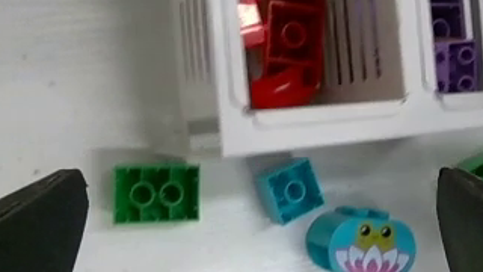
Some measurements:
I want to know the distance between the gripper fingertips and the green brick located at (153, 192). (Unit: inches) about 7.3 in
